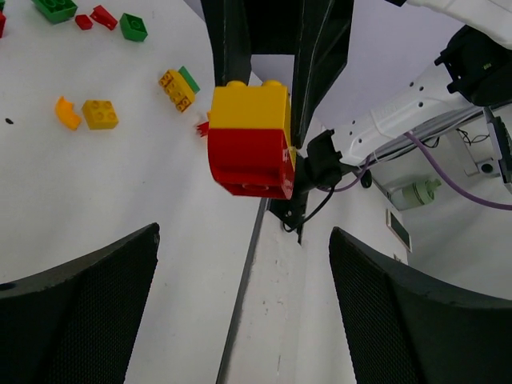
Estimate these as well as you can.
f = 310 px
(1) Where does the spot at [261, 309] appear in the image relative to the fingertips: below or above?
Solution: Below.
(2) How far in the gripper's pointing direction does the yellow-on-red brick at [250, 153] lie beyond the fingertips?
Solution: About 12 mm.
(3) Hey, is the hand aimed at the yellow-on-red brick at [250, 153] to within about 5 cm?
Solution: Yes.
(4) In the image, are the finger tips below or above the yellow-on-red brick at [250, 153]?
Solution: Below.
